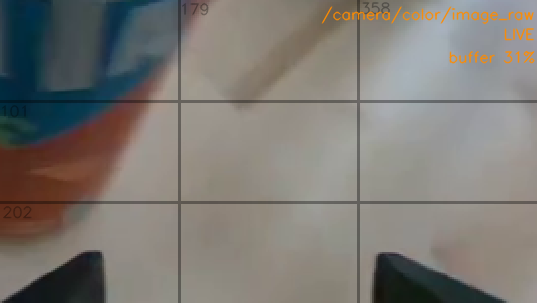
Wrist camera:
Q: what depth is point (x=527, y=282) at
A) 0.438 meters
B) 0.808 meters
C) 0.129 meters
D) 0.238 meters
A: D
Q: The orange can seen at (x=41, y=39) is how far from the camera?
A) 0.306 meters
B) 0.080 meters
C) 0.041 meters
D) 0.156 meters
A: B
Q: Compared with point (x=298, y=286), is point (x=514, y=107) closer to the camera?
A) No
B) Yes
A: A
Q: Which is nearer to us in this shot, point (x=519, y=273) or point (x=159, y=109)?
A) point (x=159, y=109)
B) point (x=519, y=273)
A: A
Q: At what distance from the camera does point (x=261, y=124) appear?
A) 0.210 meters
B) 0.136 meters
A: A
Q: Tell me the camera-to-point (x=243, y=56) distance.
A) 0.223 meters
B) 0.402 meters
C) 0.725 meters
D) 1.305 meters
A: A
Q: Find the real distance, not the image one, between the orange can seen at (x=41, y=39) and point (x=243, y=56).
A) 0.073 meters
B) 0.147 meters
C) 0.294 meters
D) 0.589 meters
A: B
